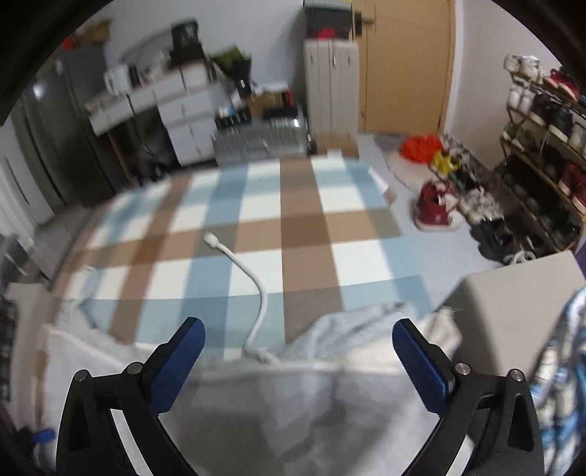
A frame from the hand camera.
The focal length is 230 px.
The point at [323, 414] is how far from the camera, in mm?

158 mm

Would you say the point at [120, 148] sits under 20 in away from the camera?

no

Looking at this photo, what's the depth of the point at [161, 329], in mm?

224 mm

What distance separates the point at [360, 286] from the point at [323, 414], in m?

0.143 m

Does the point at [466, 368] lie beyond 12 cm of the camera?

no

